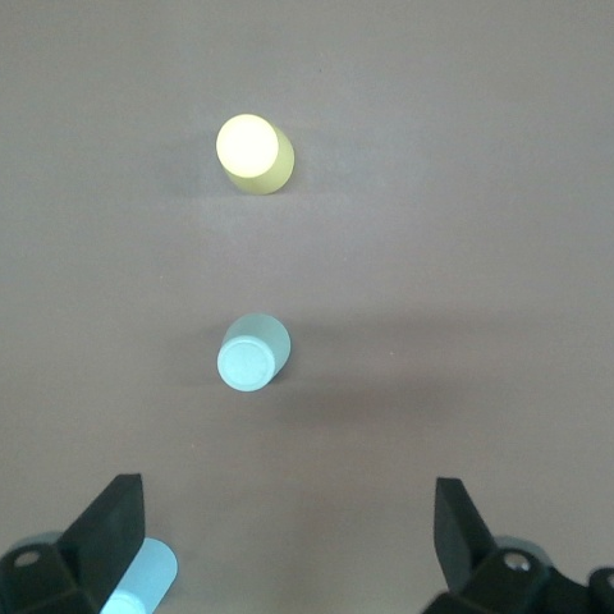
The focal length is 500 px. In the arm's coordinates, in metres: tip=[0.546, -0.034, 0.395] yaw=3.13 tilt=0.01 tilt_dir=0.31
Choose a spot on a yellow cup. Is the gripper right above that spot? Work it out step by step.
Yellow cup: at (253, 154)
Spot straight below the gripper: (316, 320)
Error right in the picture ≈ -0.052 m
Error up in the picture ≈ 0.165 m
Picture right, in the arm's axes = (cos(yaw), sin(yaw)) = (cos(3.13), sin(3.13)) = (-1.000, 0.012)
Picture up, in the arm's axes = (-sin(yaw), cos(yaw)) = (-0.012, -1.000)
Move = error right × picture right + error up × picture up = -0.052 × (-1.000, 0.012) + 0.165 × (-0.012, -1.000) = (0.050, -0.166) m
Target = tip + move = (0.546, -0.034) + (0.050, -0.166) = (0.596, -0.200) m
Length of the move = √(0.050² + (-0.166)²) = 0.173 m
Lined up (within 0.02 m)? 0.173 ≥ 0.02, so no
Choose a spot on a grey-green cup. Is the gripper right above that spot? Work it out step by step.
Grey-green cup: at (253, 354)
Spot straight below the gripper: (316, 320)
Error right in the picture ≈ -0.060 m
Error up in the picture ≈ -0.022 m
Picture right, in the arm's axes = (cos(yaw), sin(yaw)) = (cos(3.13), sin(3.13)) = (-1.000, 0.012)
Picture up, in the arm's axes = (-sin(yaw), cos(yaw)) = (-0.012, -1.000)
Move = error right × picture right + error up × picture up = -0.060 × (-1.000, 0.012) + (-0.022) × (-0.012, -1.000) = (0.060, 0.021) m
Target = tip + move = (0.546, -0.034) + (0.060, 0.021) = (0.606, -0.013) m
Length of the move = √(0.060² + 0.021²) = 0.064 m
Lined up (within 0.02 m)? 0.064 ≥ 0.02, so no
